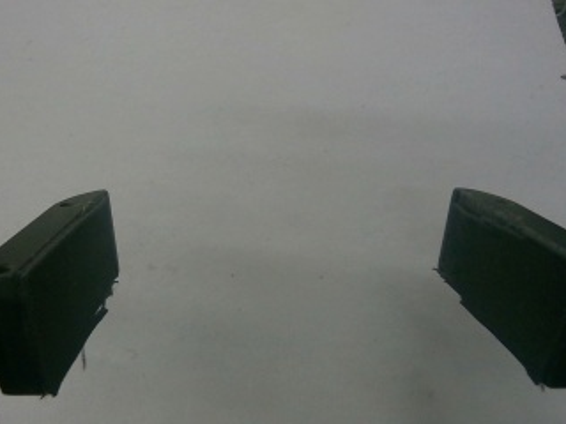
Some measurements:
Query: is the point at (x=476, y=115) further away than 92 millimetres from cam
Answer yes or no.
Result: Yes
Query: is the point at (x=305, y=405) further away than 200 millimetres from cam
Answer yes or no.
Result: No
Query: is the point at (x=469, y=99) further away than 70 millimetres from cam
Answer yes or no.
Result: Yes
Query: is the point at (x=430, y=207) further away than 320 millimetres from cam
Answer yes or no.
Result: No
Query: is the point at (x=282, y=76) further away than 200 millimetres from cam
Answer yes or no.
Result: No
Query: is the point at (x=105, y=391) further away than 230 millimetres from cam
Answer yes or no.
Result: No
Query: Camera distance of the point at (x=184, y=198)? Tell me briefly.
Result: I'd estimate 139 millimetres.
Query: So how far is the point at (x=305, y=405) from the point at (x=469, y=99)? Tell me briefly.
Result: approx 128 millimetres
